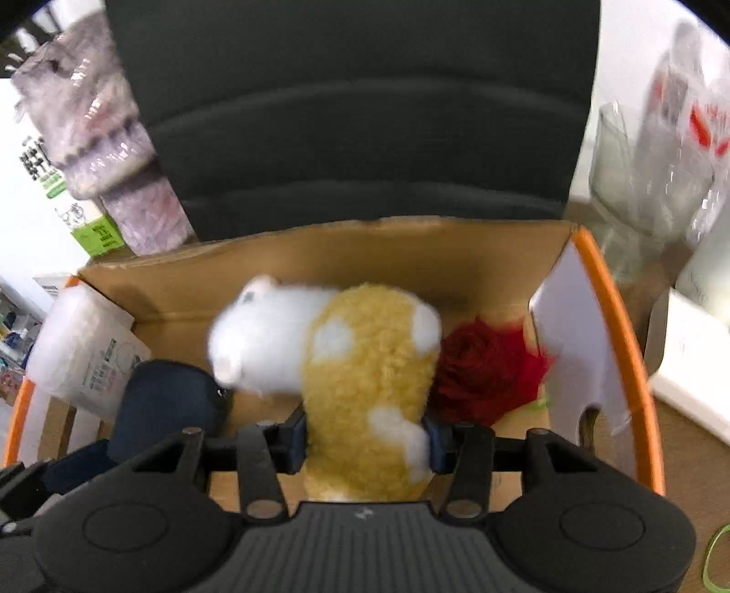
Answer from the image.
- Is the spot at (240,74) at a shallower depth than the spot at (188,231)?
- Yep.
- Is the spot at (377,474) at a shallower depth than the spot at (277,292)?
- Yep.
- Is the spot at (527,246) at a shallower depth than the spot at (143,231)?
- Yep.
- Give me the depth of the spot at (295,109). (in centimeters) A rough figure will do.
- 15 cm.
- How much distance lies between the spot at (277,292) and the spot at (377,474), point to point in centimeters? A rough figure will do.
- 10 cm.
- How far is the spot at (240,74) away from the spot at (527,246) in centimeters? A rough figure will do.
- 17 cm.
